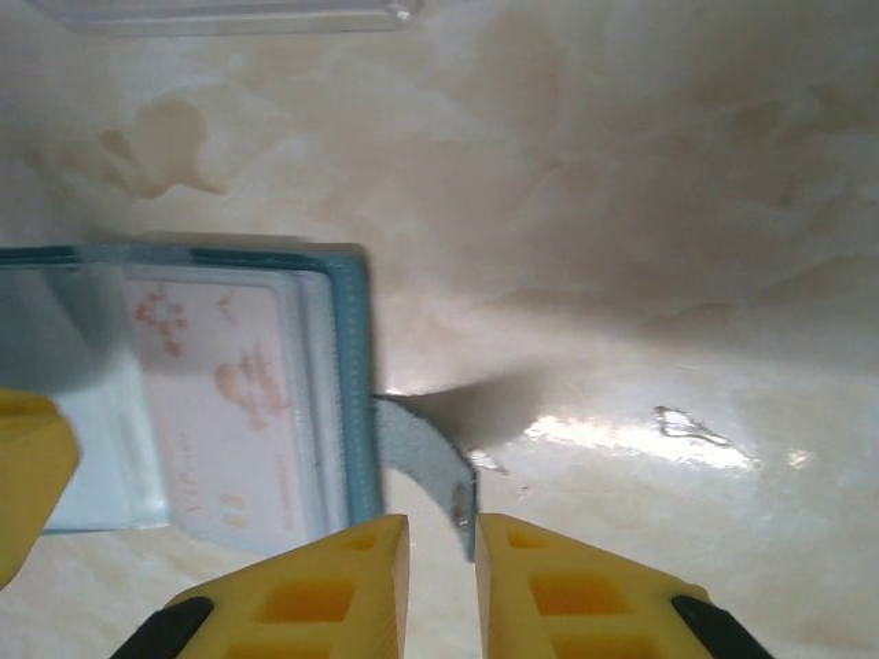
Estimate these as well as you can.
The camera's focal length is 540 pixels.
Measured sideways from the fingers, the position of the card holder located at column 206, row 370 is 6.9cm to the left.
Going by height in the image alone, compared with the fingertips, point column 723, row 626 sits lower.
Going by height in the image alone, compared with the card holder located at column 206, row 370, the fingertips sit lower.
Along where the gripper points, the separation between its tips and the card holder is 7.0cm.
